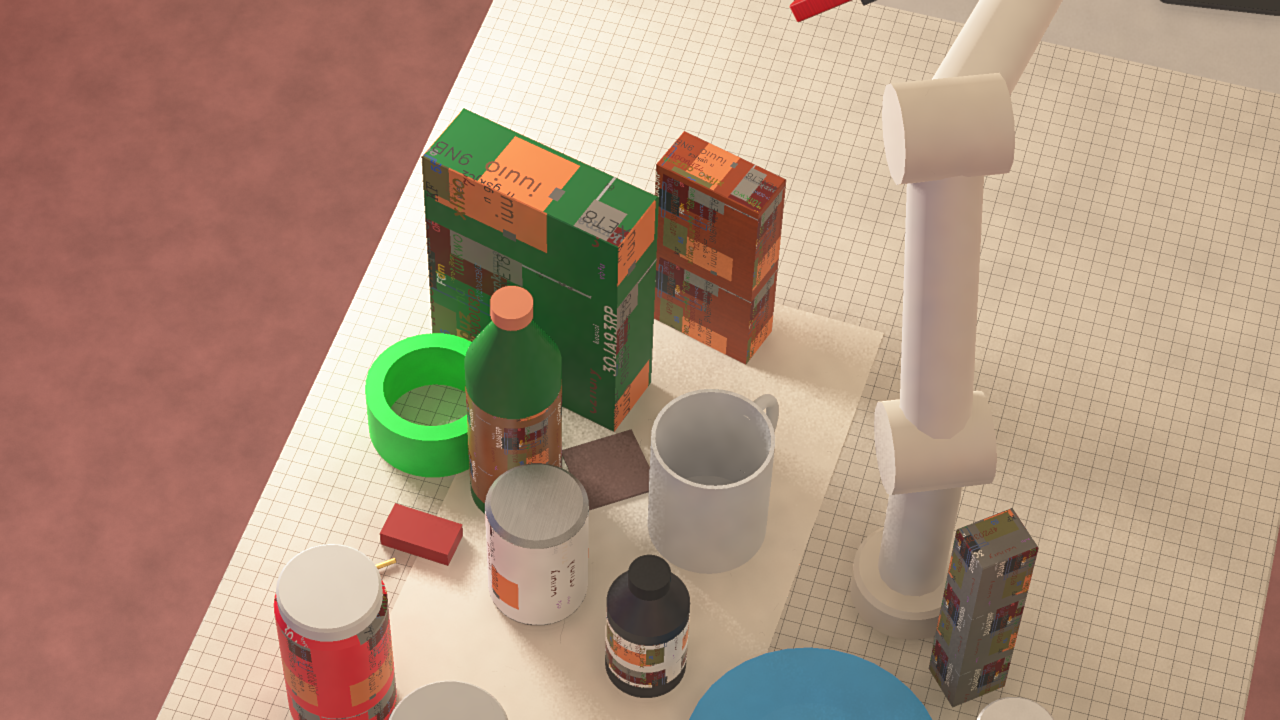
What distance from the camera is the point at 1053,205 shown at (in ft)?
7.447

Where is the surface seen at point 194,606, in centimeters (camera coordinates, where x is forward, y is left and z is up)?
(303.2, 49.6, -27.4)

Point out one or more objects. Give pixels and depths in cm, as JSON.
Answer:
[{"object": "block", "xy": [421, 534], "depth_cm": 203.5}, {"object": "box", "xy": [545, 249], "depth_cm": 198.9}]

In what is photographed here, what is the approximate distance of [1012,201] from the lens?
2271mm

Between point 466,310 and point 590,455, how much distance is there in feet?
0.484

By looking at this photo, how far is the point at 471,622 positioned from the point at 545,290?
0.826 feet

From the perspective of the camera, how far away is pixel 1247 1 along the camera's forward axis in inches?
130.51

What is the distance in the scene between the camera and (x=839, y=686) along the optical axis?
196.8cm

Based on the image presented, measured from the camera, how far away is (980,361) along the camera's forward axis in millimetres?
2167

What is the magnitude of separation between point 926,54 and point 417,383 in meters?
0.564

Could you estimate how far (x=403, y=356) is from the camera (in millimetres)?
2098

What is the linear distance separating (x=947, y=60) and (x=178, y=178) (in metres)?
1.821

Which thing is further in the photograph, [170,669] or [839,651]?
[170,669]

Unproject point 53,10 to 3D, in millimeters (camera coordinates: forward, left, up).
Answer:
(3595, 774, 461)

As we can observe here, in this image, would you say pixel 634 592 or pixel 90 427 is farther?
pixel 90 427

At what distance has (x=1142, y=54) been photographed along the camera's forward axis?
3.268 meters

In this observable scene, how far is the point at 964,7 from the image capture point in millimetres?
3310

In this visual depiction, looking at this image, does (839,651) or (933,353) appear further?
(839,651)
